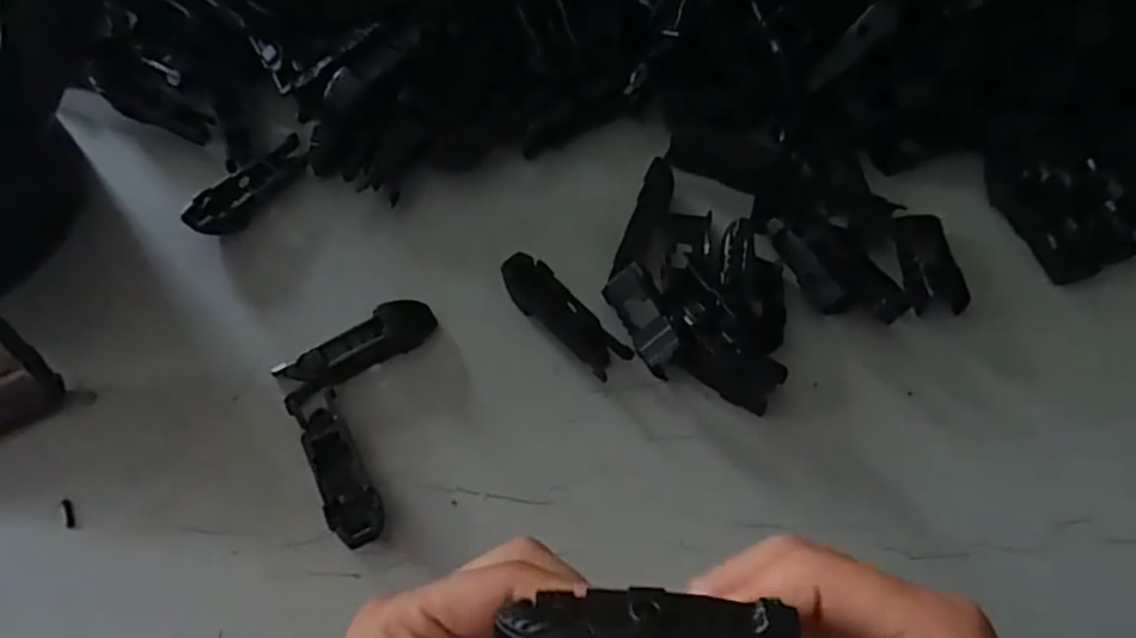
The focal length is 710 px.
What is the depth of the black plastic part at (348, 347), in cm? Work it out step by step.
Edge pixels: (276, 377), (424, 303)
True size ≈ 7.3 cm
Size in pixels = √((424 - 276)² + (377 - 303)²) = 165 px
Depth = focal length × true size / size in pixels = 710 × 7.3 / 165 = 31.4 cm
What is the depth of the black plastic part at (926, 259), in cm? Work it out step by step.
Edge pixels: (918, 214), (955, 315)
True size ≈ 5.3 cm
Size in pixels = √((955 - 918)² + (315 - 214)²) = 108 px
Depth = focal length × true size / size in pixels = 710 × 5.3 / 108 = 34.8 cm
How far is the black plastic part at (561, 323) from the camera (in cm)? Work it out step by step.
Edge pixels: (506, 260), (610, 364)
True size ≈ 6.8 cm
Size in pixels = √((610 - 506)² + (364 - 260)²) = 147 px
Depth = focal length × true size / size in pixels = 710 × 6.8 / 147 = 32.8 cm
